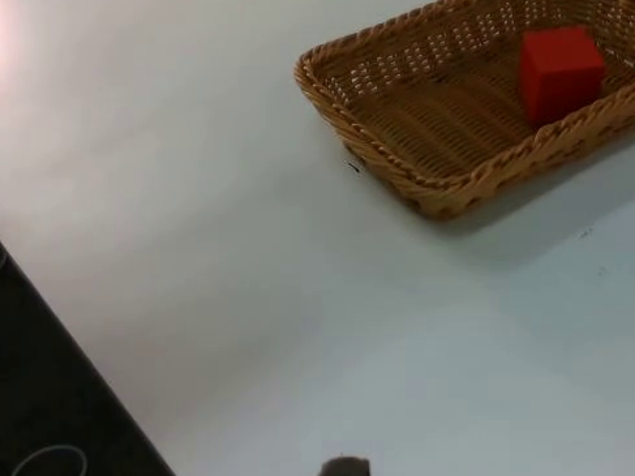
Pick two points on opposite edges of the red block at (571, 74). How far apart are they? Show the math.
Physical span: about 6.3 cm
Opposite edges: (520, 81), (604, 71)
Span in the image = sqrt((604 - 520)^2 + (81 - 71)^2) = 85 px
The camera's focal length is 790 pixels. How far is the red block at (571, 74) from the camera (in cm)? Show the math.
Depth = focal length * physical span / span in the image = 790 * 6.3 / 85 = 58.6 cm
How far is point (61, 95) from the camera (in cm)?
69.6
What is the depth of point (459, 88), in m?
0.659
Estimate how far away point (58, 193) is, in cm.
60.7
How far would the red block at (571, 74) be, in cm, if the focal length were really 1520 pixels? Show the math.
Depth = focal length * physical span / span in the image = 1520 * 6.3 / 85 = 112.7 cm
